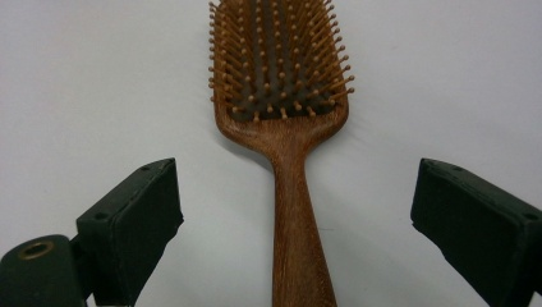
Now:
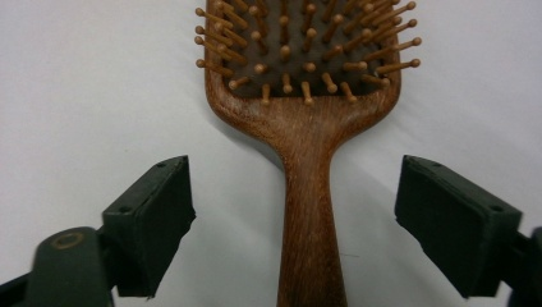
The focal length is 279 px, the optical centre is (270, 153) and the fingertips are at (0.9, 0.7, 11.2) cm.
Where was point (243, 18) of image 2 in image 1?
[239, 71]
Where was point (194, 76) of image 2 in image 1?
[207, 114]
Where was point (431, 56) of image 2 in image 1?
[370, 90]
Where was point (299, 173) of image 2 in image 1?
[283, 167]
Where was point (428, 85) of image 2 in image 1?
[371, 108]
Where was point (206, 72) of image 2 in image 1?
[215, 105]
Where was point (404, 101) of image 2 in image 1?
[354, 120]
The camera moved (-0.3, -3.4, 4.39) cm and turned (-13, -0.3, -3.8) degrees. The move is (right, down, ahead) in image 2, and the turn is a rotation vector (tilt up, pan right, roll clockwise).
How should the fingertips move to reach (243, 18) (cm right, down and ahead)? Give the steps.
Match in image 1: (239, 71)
Lens distortion: small
Without the rotation = (239, 71) rotated by (13, 0.3, 3.8) degrees = (246, -6)
Shift in y = -6 - 18 = -24 px
Pixels from centre = -6 - 153 = -159 px
Depth = (focal length × move down - pixels from centre × move ahead) / shift = (279 × (-3.4) - (-159) × 4.39) / (-24) = (-948.6 - (-698.01)) / (-24) = -250.59 / (-24) = 10.4 cm
Right of the camera = (x - centre x) × depth / focal length = (243 - 270) × 10.4 / 279 = -1.0 cm
Down from the camera = (y - centre y) × depth / focal length = (18 - 153) × 10.4 / 279 = -5.0 cm
From the fingertips = (right, down, depth) - fingertips = (-1.0, -5.0, 10.4) - (0.9, 0.7, 11.2) = (-1.9, -5.7, -0.8) cm
Is that point where the fingertips would close? no
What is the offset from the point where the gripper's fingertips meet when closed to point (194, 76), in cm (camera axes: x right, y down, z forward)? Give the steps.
Match in image 1: (207, 114)
Lens distortion: small
Without the rotation = (207, 114) rotated by (13, 0.3, 3.8) degrees = (210, 42)
Shift in y = 42 - 76 = -34 px
Pixels from centre = 42 - 153 = -111 px
Depth = (focal length × move down - pixels from centre × move ahead) / shift = (279 × (-3.4) - (-111) × 4.39) / (-34) = (-948.6 - (-487.29)) / (-34) = -461.31 / (-34) = 13.6 cm
Right of the camera = (x - centre x) × depth / focal length = (194 - 270) × 13.6 / 279 = -3.7 cm
Down from the camera = (y - centre y) × depth / focal length = (76 - 153) × 13.6 / 279 = -3.8 cm
From the fingertips = (right, down, depth) - fingertips = (-3.7, -3.8, 13.6) - (0.9, 0.7, 11.2) = (-4.6, -4.5, 2.4) cm
Is that point where the fingertips would close? no
